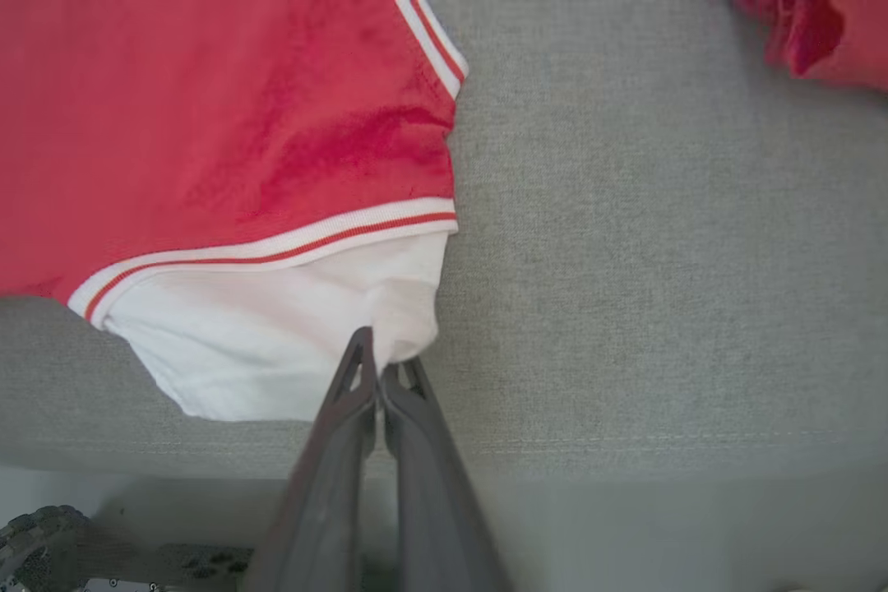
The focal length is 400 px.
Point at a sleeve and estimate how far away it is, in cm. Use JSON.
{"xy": [262, 344], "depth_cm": 15.3}
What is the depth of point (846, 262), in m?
0.167
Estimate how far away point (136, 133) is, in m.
0.198
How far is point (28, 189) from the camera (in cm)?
20.1
